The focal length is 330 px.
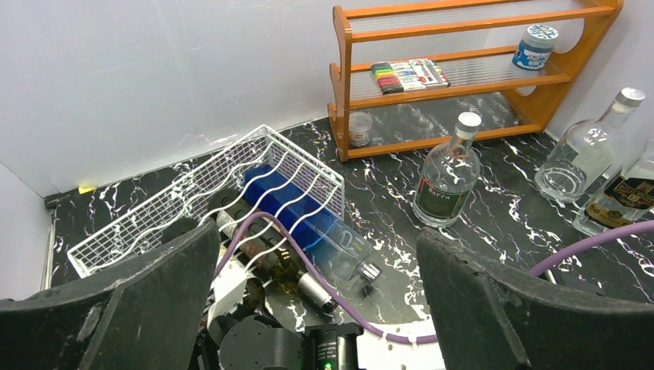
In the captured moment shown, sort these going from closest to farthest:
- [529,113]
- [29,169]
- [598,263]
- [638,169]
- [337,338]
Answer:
[337,338] → [638,169] → [598,263] → [29,169] → [529,113]

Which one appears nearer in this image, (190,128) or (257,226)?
(257,226)

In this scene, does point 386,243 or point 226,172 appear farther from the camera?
point 226,172

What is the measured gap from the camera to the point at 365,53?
78.5cm

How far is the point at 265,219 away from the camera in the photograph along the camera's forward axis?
574 mm

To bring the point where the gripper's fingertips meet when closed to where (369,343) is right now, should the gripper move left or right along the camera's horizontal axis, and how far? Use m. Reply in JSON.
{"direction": "right", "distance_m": 0.053}

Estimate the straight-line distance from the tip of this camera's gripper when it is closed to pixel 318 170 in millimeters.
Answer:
428

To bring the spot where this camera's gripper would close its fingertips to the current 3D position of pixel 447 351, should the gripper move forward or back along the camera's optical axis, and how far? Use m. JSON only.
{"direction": "back", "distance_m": 0.037}

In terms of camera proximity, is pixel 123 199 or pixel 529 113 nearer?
pixel 123 199

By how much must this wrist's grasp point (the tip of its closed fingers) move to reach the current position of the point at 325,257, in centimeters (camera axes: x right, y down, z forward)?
(1.0, 10.5, 44.6)

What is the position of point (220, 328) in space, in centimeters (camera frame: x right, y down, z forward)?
(-11.7, 16.4, 38.8)

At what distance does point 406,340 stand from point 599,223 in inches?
19.84

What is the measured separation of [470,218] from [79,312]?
68.5cm

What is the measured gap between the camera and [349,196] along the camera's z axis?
0.70 m

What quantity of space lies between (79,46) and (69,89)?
0.289ft

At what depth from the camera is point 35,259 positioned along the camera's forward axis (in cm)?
63.3

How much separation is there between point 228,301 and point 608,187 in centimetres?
62.8

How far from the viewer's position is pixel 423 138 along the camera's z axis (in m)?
0.80

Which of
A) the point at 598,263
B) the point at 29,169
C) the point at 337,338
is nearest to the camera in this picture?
the point at 337,338

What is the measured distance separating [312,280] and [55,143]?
58.5 centimetres

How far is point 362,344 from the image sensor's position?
0.35m

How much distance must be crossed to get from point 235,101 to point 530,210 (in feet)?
2.20

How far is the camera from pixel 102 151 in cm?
71.2

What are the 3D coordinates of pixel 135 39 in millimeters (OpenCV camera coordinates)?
(-336, -269, 598)

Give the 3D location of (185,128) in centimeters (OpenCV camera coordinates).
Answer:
(-30.8, -13.7, 75.8)

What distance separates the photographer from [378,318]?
1.778ft

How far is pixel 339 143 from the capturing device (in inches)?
29.85
